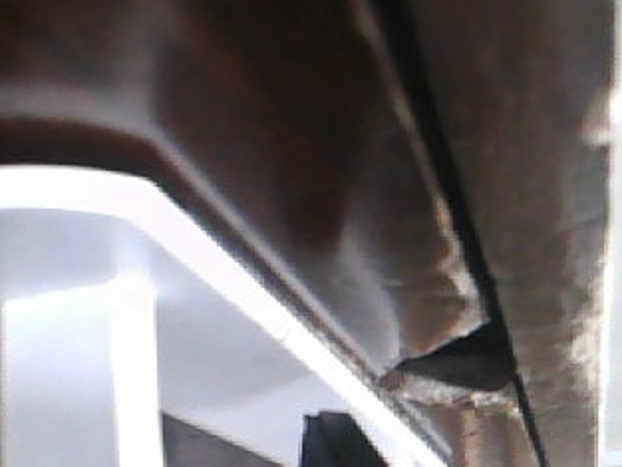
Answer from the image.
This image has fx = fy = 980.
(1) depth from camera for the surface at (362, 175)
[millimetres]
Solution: 82 millimetres
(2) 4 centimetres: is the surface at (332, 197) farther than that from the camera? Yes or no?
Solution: yes
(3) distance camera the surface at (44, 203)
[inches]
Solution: 2.7 inches
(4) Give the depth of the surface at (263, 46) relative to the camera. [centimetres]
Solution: 6.2 centimetres
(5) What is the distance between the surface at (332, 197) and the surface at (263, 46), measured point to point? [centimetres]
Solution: 2.4 centimetres
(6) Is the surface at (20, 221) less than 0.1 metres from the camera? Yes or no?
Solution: yes
